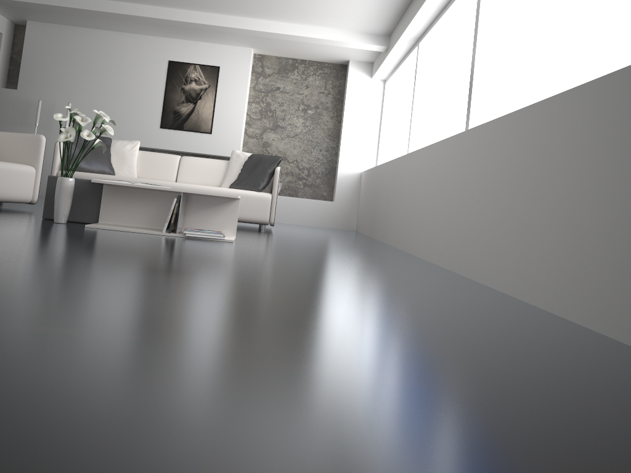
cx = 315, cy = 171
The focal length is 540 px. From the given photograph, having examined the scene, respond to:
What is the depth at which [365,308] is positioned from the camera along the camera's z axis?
5.66 feet

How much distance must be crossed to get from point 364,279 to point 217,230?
1739 mm

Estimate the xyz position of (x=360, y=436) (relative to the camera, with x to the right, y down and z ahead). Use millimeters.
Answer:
(62, 366, 747)

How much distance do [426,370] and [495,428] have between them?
278 mm

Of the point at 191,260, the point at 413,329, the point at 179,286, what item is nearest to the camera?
the point at 413,329

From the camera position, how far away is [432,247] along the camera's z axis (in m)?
3.81

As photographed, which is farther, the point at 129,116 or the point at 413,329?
the point at 129,116

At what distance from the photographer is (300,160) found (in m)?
8.21

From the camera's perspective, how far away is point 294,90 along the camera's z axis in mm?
8269

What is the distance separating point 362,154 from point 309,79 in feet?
4.69

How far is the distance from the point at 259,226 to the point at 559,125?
14.0 ft

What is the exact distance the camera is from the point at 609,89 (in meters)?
1.85

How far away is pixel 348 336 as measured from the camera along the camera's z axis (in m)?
1.33

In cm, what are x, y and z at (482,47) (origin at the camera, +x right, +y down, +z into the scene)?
(123, -91, 399)

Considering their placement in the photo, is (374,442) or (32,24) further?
(32,24)

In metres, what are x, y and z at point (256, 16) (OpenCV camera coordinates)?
(-0.72, -1.88, 6.57)

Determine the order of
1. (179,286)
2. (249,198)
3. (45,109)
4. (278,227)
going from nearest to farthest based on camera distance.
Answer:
(179,286)
(249,198)
(278,227)
(45,109)

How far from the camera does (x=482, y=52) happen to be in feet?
13.1

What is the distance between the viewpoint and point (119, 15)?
6639mm

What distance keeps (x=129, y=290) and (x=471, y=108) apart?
3.01 metres

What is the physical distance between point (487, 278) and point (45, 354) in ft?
7.40

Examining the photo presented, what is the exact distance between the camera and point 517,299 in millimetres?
2365
